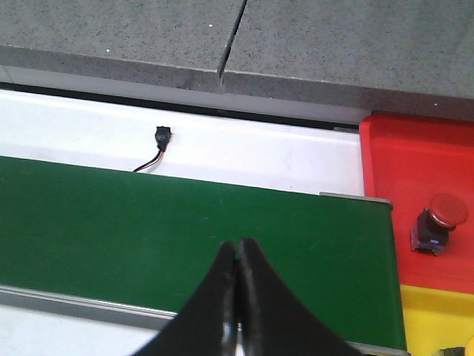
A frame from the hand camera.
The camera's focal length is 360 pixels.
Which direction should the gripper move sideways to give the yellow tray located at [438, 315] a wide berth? left
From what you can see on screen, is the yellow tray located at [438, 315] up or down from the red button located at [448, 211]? down
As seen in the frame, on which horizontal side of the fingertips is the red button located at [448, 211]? right
